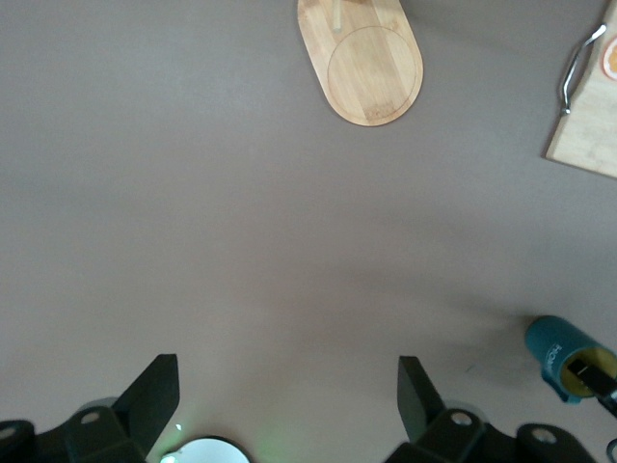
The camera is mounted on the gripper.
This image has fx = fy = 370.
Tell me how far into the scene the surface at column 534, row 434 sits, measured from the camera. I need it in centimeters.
Around 9.5 cm.
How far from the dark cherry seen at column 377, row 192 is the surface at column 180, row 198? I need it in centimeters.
I don't see the dark cherry anywhere in the frame.
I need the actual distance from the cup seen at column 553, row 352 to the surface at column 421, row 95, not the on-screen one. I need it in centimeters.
Around 41.0 cm.
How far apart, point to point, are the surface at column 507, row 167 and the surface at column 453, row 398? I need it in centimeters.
Around 39.2 cm.
